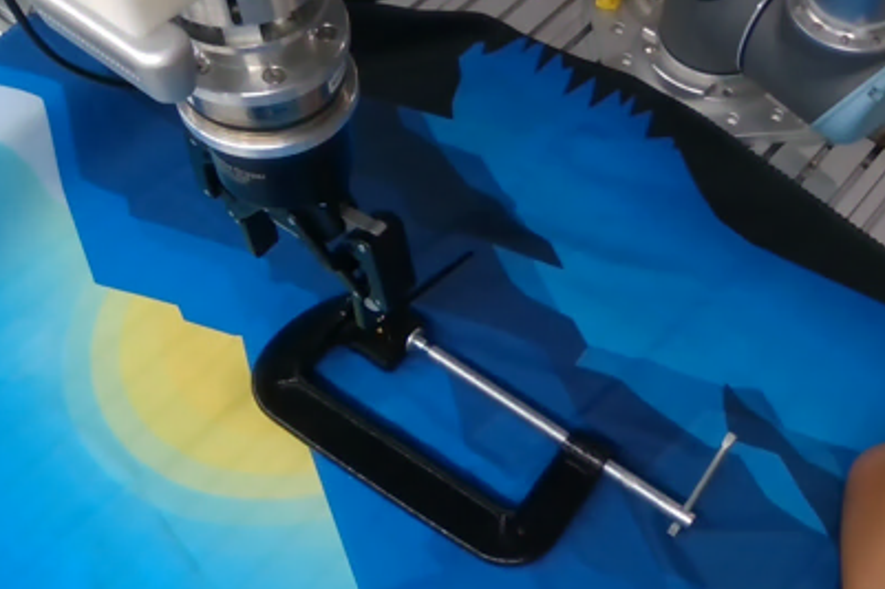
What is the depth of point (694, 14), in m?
0.938
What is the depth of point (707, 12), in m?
0.925
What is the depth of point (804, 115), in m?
0.907
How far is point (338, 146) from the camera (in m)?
0.515
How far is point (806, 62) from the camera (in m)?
0.858
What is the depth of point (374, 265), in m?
0.542
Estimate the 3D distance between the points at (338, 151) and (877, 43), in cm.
51.0
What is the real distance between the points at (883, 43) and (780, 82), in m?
0.104
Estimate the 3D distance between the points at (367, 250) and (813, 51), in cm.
49.4
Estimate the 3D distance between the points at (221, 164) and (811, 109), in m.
0.573
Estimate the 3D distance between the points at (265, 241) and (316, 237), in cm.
10.1
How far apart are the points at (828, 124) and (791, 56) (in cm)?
6.7
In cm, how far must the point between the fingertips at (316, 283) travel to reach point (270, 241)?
4.3
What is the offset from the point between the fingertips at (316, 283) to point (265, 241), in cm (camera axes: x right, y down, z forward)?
-3.3, -2.7, 0.6
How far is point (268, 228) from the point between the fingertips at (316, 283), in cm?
4.6
